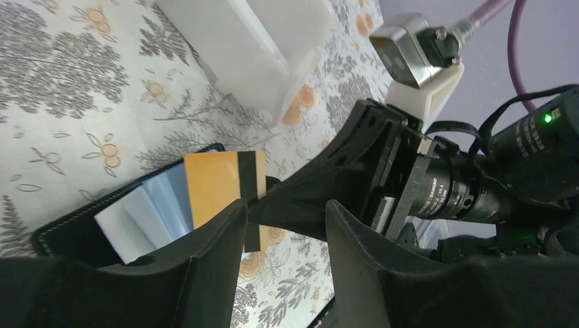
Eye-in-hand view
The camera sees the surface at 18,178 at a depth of 6 inches.
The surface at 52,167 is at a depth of 7 inches.
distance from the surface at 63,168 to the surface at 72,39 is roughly 3 inches
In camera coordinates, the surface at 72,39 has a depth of 8 inches.
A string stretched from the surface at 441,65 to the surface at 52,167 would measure 10 inches.
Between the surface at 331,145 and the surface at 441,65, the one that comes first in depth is the surface at 441,65.
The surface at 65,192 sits 7 inches from the camera.
